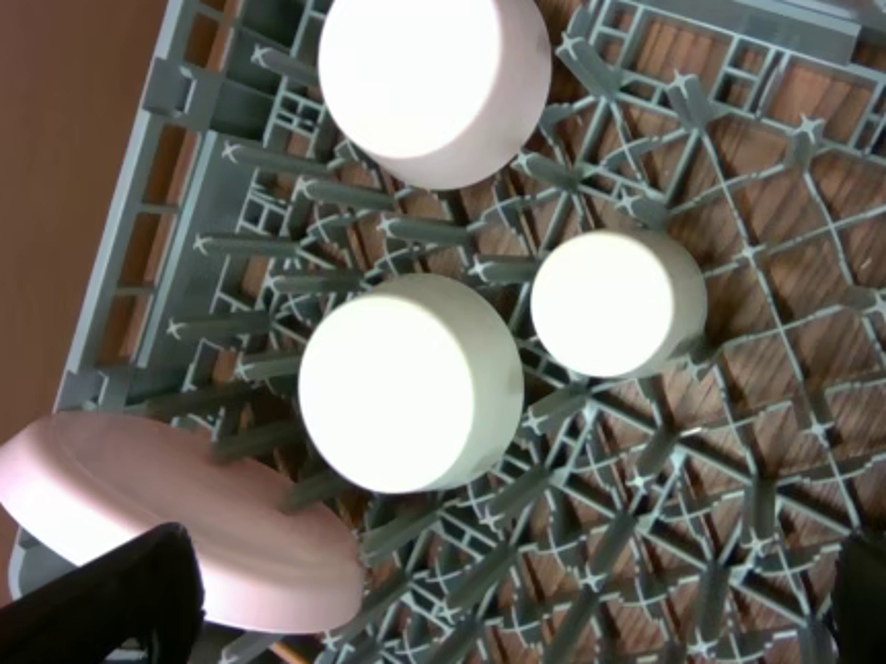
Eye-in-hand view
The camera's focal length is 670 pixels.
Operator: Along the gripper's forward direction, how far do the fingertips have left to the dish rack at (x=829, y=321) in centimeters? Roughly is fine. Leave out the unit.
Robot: 23
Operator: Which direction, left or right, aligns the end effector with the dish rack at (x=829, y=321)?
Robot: right
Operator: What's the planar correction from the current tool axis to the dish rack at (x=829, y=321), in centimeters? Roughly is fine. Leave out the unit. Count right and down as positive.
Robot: [16, 7]
